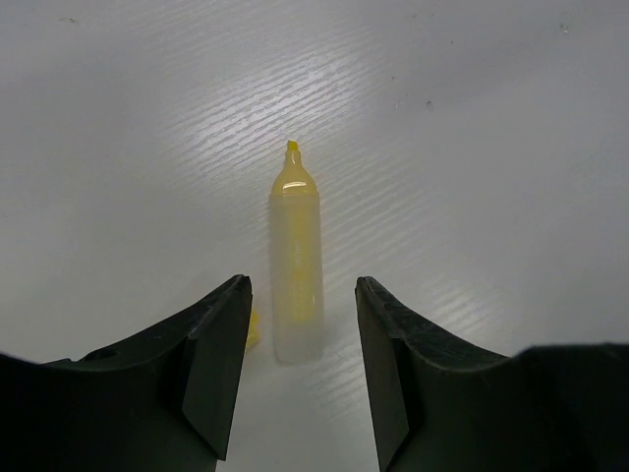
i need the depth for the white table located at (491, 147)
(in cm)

20 cm

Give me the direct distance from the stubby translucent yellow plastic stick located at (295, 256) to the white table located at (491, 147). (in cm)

12 cm

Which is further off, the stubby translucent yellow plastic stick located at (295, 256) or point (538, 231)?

point (538, 231)

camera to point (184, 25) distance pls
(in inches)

7 in

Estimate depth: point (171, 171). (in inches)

7 in

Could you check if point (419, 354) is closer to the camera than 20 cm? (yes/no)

yes

